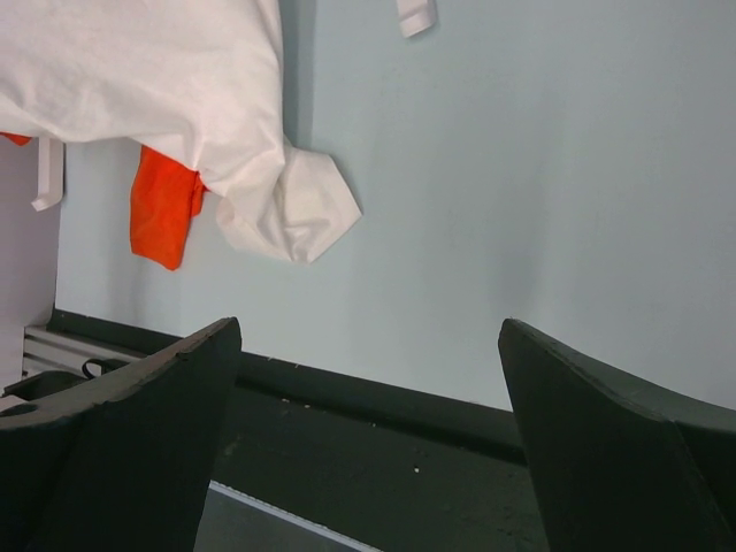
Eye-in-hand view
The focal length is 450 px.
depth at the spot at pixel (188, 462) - 11.0 centimetres
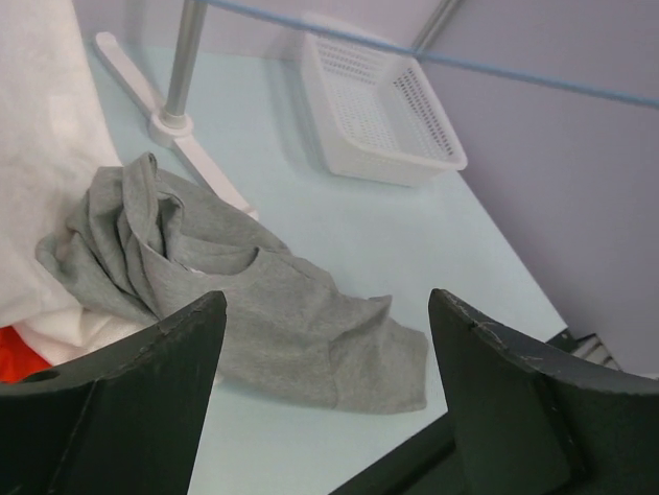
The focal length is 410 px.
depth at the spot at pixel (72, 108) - 36.4 centimetres
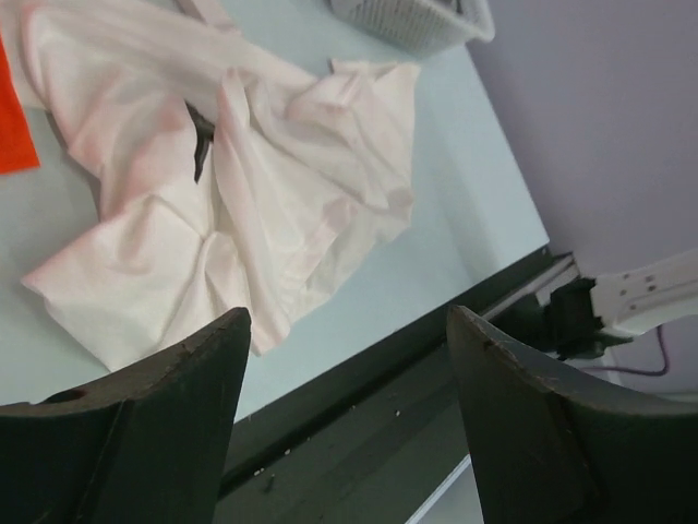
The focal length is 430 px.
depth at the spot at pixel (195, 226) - 30.6 centimetres
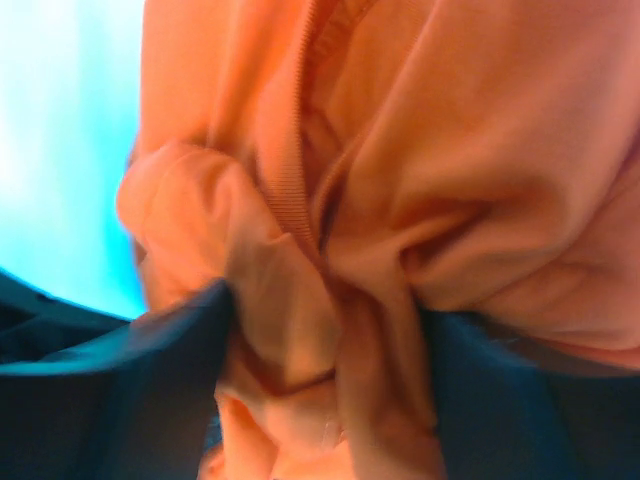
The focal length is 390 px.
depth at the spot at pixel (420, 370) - 11.6 centimetres
